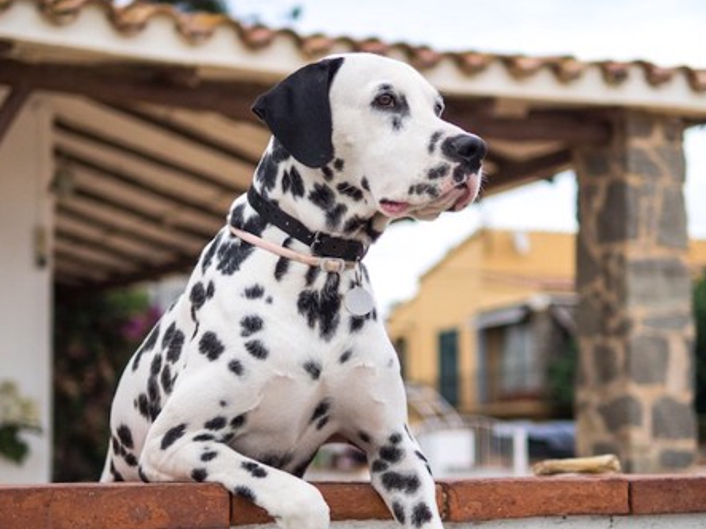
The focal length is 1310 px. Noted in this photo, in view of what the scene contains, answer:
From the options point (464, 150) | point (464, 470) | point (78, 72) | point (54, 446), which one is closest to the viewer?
point (464, 150)

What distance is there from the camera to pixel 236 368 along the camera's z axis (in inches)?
117

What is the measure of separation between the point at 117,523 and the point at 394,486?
2.20ft

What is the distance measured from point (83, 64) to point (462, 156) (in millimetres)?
4687

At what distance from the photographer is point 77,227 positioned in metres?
12.5

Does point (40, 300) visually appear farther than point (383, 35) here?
Yes

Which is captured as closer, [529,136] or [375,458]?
[375,458]

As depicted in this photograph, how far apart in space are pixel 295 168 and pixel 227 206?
8.22 metres

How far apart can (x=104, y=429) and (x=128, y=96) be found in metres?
5.83

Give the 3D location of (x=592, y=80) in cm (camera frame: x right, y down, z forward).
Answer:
(143, -110, 793)

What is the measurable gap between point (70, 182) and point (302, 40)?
301 centimetres

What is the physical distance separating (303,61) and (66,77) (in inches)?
51.1

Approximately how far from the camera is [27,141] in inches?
360

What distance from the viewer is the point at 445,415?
1102 inches

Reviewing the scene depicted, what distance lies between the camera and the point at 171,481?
3.01m

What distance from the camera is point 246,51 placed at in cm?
707

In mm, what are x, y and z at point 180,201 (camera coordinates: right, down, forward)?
(-1509, -551, 11516)

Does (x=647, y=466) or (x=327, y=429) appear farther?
(x=647, y=466)

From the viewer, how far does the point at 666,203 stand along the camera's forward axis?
8558 mm

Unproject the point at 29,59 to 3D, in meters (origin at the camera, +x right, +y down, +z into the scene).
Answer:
(-1.74, -1.10, 7.10)

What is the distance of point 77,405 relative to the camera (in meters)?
12.5

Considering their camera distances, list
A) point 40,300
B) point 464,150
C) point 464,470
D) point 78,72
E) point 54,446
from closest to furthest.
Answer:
point 464,150, point 78,72, point 40,300, point 54,446, point 464,470

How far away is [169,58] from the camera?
697 centimetres
